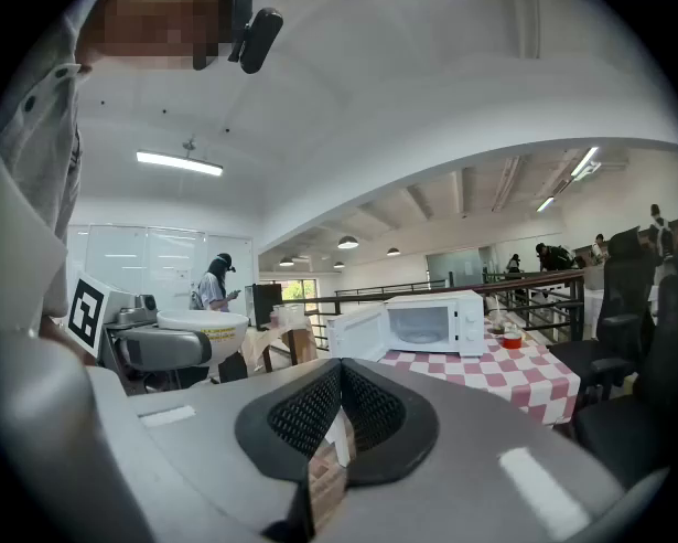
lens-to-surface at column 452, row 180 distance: 3.61m.
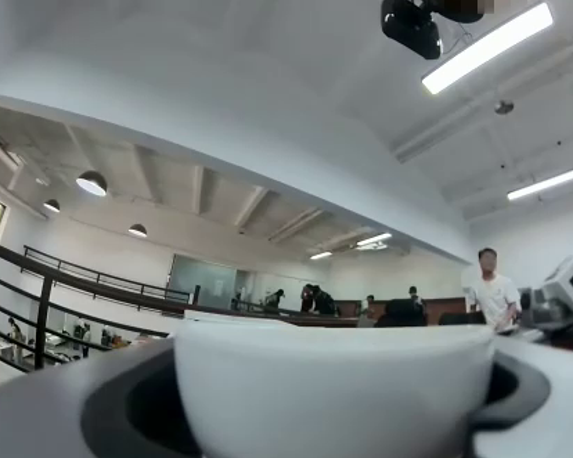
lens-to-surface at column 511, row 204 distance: 2.92m.
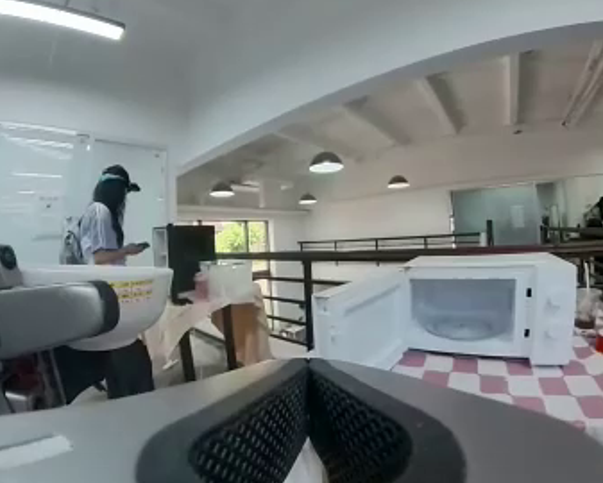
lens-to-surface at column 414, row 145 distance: 5.91m.
